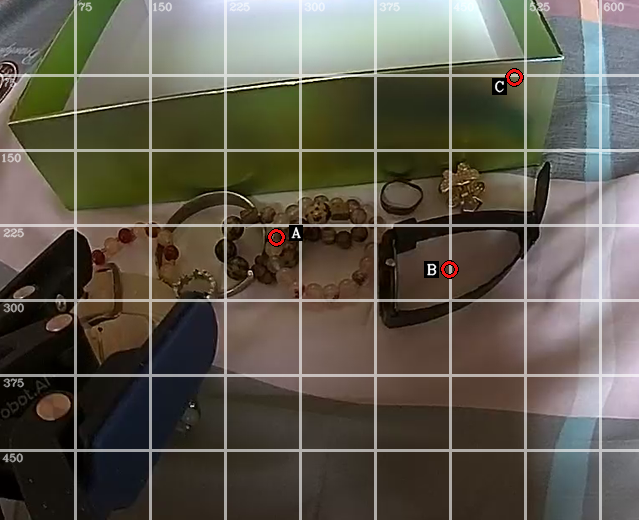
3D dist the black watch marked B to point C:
9.1 centimetres
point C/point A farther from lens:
Point A
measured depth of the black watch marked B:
23.2 centimetres
